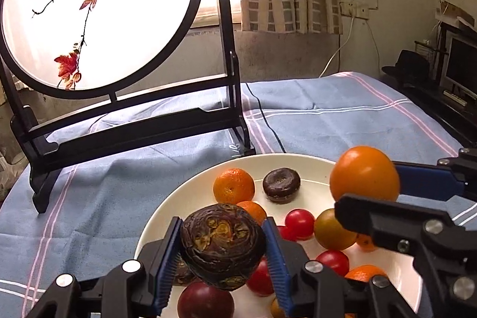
Query: What would you say the width of the dark wrinkled fruit is? Tell me briefly.
Result: The breadth of the dark wrinkled fruit is about 4.1 centimeters.
Query: In this picture, how far from the camera is the dark wrinkled fruit? Tell me briefly.
Result: From the lens, the dark wrinkled fruit is about 9.8 centimeters away.
Query: From the camera, how far is the orange? Tell me briefly.
Result: From the lens, the orange is about 9.1 centimeters away.
